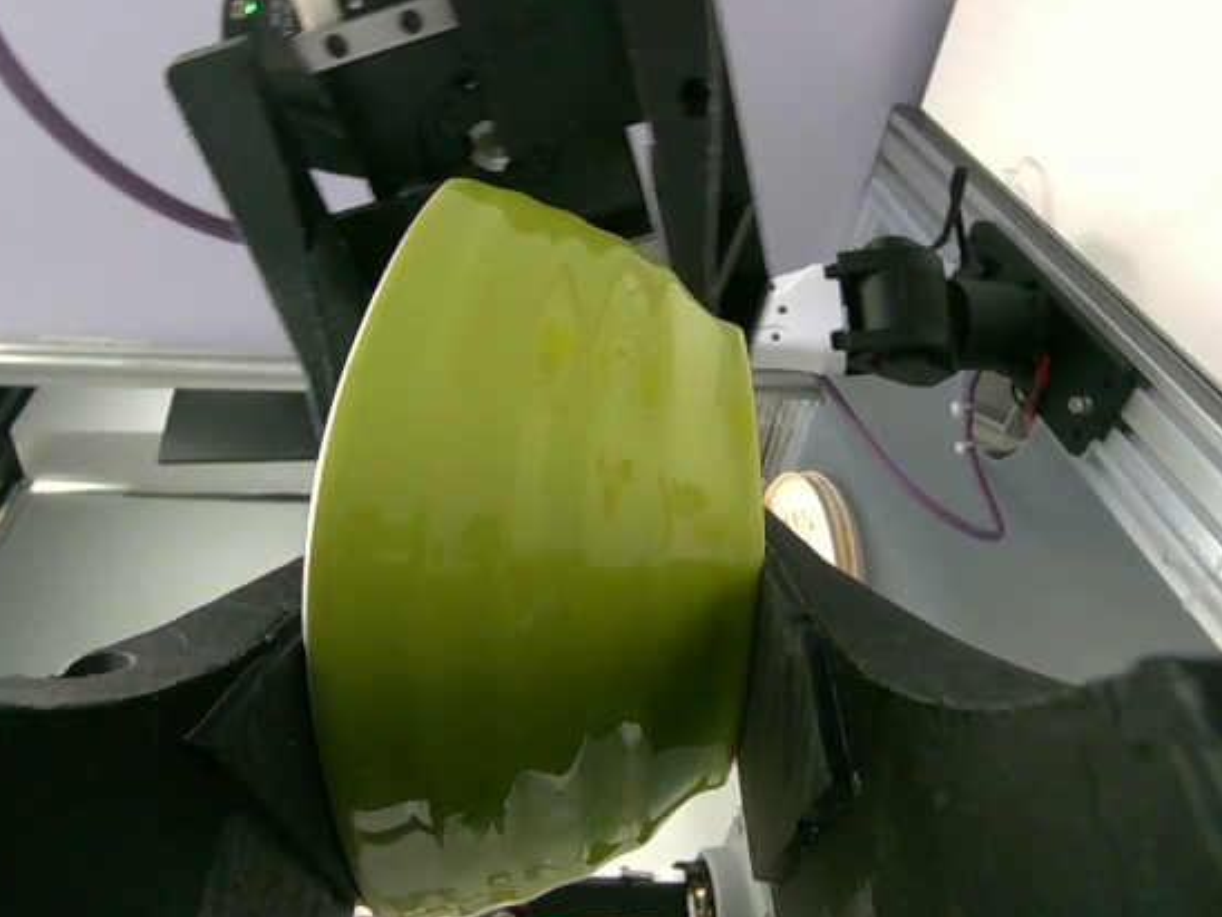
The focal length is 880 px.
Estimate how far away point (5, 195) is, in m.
0.763
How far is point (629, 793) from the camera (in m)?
0.107
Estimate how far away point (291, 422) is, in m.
0.998
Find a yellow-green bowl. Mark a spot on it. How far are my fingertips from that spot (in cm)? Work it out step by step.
Where the fingertips would meet: pixel (571, 492), depth ≈ 14.9 cm
Yellow-green bowl: pixel (538, 534), depth ≈ 9.7 cm
Ahead = object depth − fingertip depth = 9.7 − 14.9 = -5.2 cm
Right of the fingertips ≈ -0.2 cm
Down from the fingertips ≈ -0.2 cm
Straight-line distance = √(ahead² + right² + down²) = √((-5.2)² + (-0.2)² + (-0.2)²) = 5.2 cm
